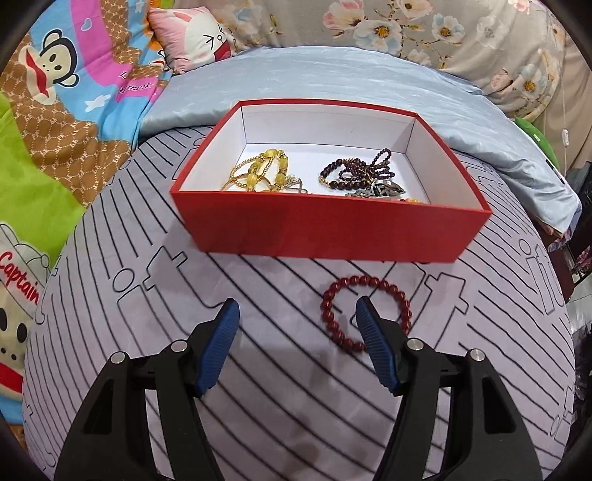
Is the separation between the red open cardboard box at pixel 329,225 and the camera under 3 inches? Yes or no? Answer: No.
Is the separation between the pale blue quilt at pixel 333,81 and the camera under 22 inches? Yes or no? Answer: Yes.
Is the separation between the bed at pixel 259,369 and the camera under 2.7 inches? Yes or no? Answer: No.
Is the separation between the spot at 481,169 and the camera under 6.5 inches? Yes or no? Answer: No.
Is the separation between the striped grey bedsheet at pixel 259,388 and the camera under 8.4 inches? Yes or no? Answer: Yes.
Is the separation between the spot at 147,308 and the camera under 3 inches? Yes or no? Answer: No.
